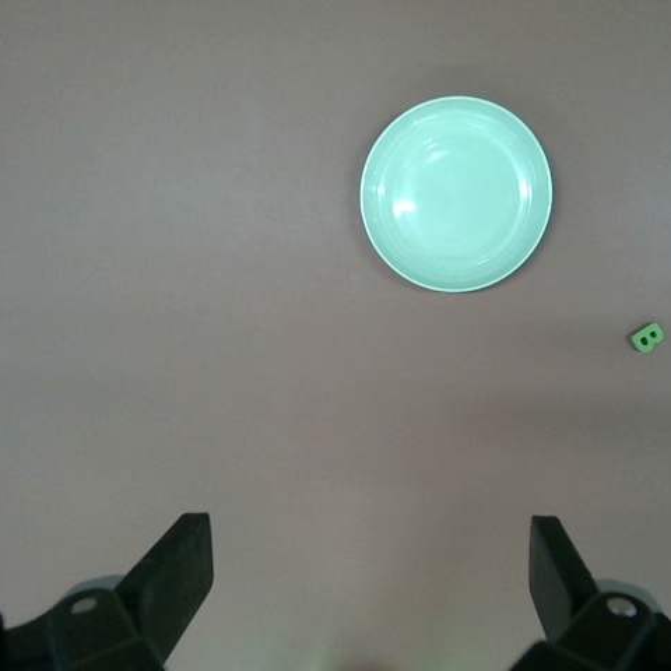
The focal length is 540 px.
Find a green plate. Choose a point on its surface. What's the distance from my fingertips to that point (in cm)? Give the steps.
Where the fingertips would meet: at (370, 546), depth ≈ 16.4 cm
Green plate: at (456, 195), depth ≈ 58.4 cm
Forward = object depth - fingertip depth = 58.4 - 16.4 = 42.0 cm
Right of the fingertips ≈ 6.6 cm
Down from the fingertips ≈ -22.0 cm
Straight-line distance = √(forward² + right² + down²) = √(42.0² + 6.6² + (-22.0)²) = 47.9 cm
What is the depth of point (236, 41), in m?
0.576
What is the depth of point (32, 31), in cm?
58.7
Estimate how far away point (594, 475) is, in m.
0.631
